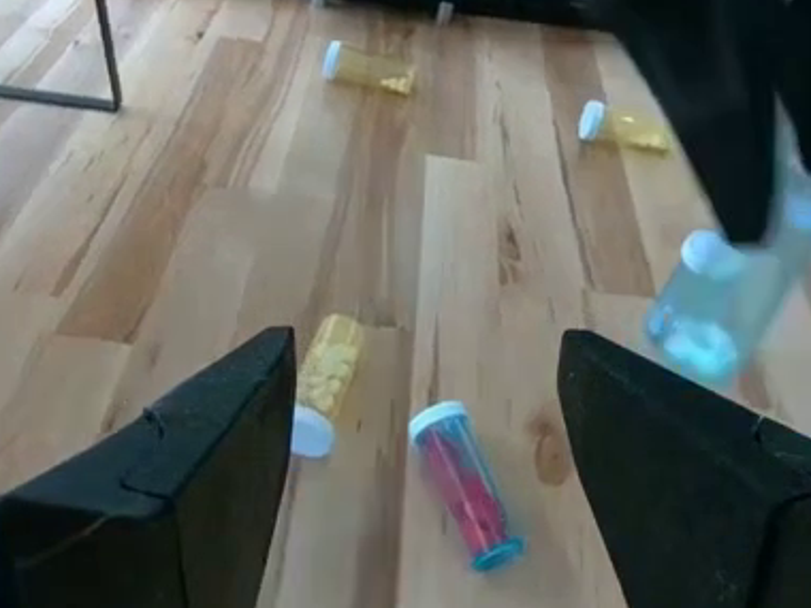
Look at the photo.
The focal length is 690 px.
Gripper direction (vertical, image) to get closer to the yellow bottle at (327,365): down.
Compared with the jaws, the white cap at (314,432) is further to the left in the image.
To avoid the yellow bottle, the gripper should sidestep right.
